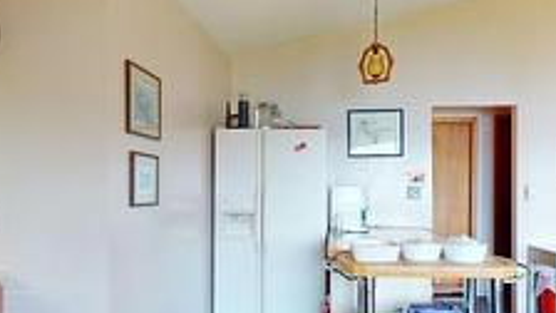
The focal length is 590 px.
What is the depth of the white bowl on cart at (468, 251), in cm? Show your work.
Opposite edges: (442, 250), (487, 250)
Actual size ≈ 21.7 cm
Size in pixels = 487 - 442 = 45 px
Distance = focal length * actual size / size in pixels = 590 * 21.7 / 45 = 284.5 cm
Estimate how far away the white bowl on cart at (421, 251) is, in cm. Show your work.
Opposite edges: (400, 251), (442, 251)
Actual size ≈ 20.6 cm
Size in pixels = 442 - 400 = 42 px
Distance = focal length * actual size / size in pixels = 590 * 20.6 / 42 = 289.4 cm
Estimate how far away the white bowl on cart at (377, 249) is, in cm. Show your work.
Opposite edges: (349, 249), (400, 249)
Actual size ≈ 24.2 cm
Size in pixels = 400 - 349 = 51 px
Distance = focal length * actual size / size in pixels = 590 * 24.2 / 51 = 280.0 cm
